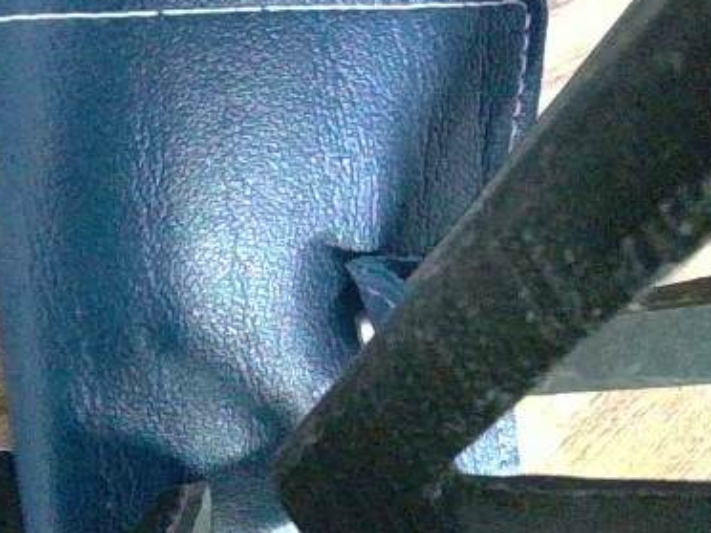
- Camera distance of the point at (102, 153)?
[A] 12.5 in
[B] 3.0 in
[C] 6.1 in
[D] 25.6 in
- [B] 3.0 in
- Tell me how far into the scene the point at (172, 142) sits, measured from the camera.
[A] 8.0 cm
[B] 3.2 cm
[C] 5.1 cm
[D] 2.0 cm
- [A] 8.0 cm
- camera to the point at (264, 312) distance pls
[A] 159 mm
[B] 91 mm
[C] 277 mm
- [B] 91 mm
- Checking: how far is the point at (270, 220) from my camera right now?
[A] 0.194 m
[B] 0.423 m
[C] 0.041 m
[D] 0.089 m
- [D] 0.089 m
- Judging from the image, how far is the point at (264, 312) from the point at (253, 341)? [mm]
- 4 mm
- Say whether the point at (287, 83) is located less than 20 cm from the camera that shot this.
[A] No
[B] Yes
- [B] Yes
